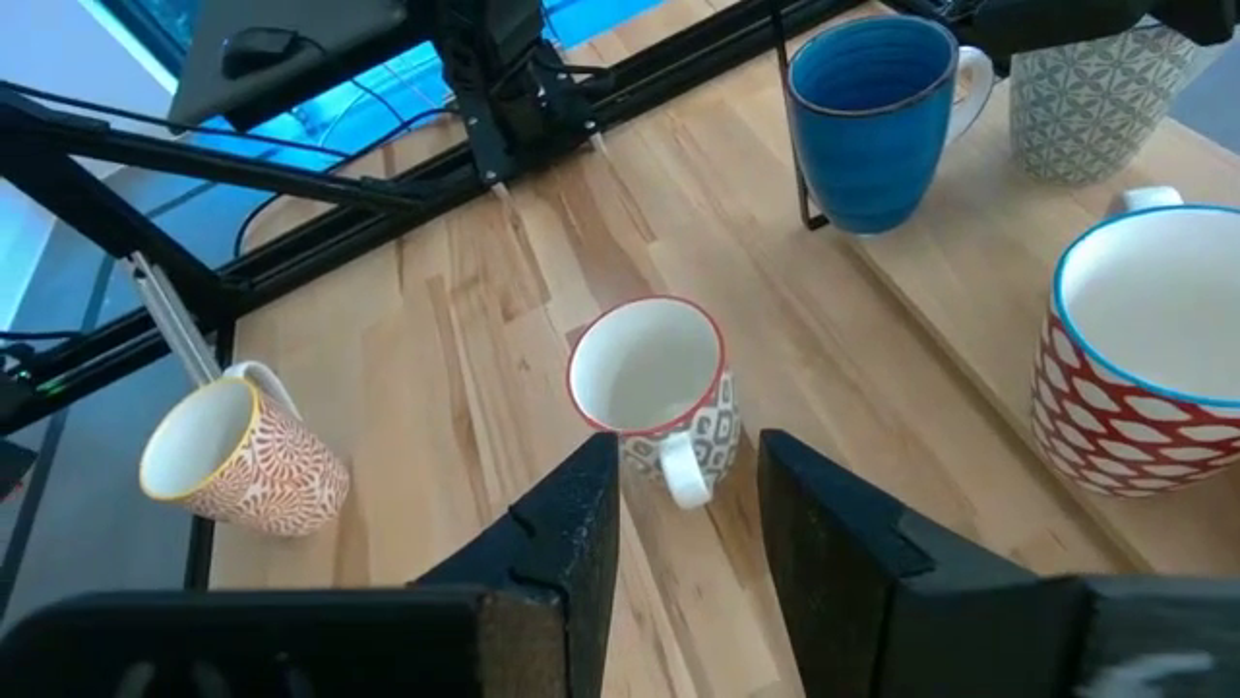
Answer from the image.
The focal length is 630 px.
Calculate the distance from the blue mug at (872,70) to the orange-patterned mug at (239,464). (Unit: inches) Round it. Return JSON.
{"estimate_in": 18}

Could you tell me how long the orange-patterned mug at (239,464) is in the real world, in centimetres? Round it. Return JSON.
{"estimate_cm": 12}

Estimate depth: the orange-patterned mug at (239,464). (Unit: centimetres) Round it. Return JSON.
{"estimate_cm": 38}

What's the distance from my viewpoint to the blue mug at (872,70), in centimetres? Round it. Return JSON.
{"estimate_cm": 37}

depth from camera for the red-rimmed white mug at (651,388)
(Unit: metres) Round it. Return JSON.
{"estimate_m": 0.37}

